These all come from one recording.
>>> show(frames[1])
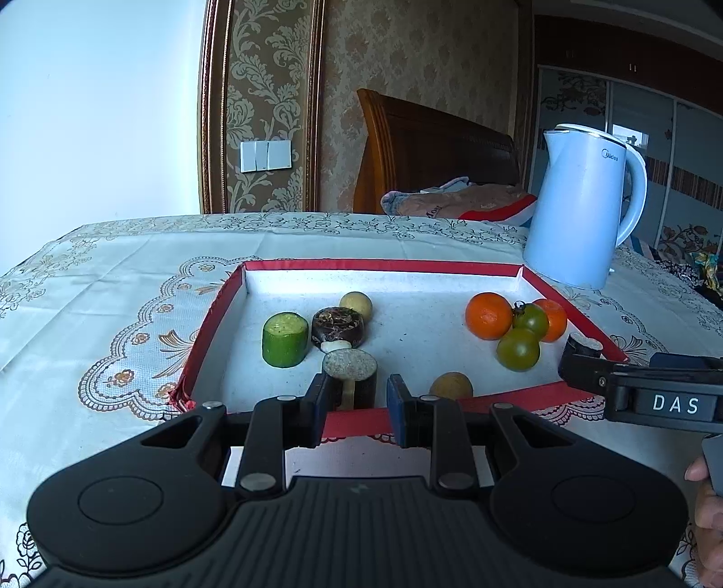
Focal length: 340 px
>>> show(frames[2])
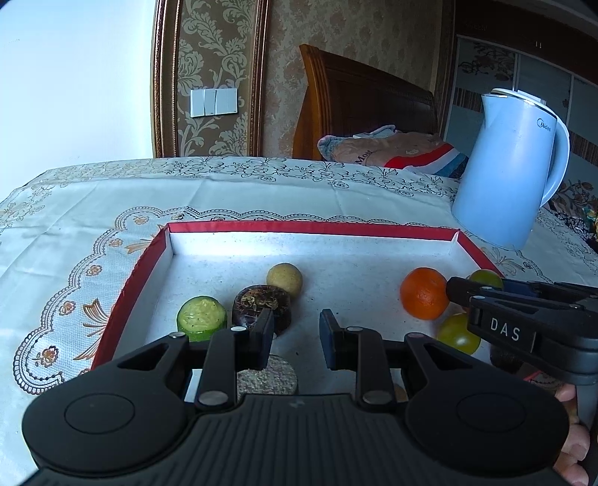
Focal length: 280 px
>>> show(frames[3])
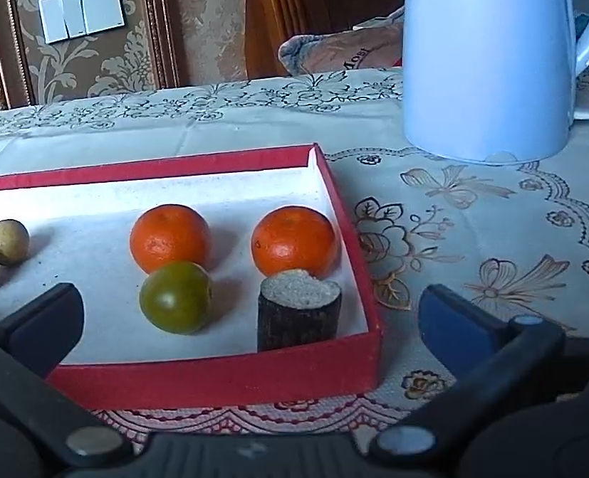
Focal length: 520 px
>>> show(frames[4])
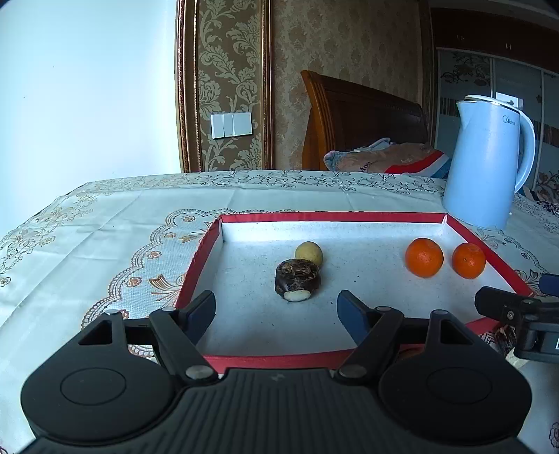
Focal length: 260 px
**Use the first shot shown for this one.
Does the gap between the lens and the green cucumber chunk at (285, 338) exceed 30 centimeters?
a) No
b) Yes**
a)

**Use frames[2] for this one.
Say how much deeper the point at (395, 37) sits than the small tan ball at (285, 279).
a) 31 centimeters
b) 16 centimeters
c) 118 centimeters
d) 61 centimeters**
c)

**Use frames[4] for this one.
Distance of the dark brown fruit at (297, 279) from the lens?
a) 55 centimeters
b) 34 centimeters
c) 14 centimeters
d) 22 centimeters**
d)

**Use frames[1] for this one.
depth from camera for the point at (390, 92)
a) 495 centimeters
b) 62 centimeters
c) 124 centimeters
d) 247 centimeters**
c)

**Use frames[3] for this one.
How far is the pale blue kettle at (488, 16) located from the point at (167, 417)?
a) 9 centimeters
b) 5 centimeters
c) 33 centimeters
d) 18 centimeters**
c)

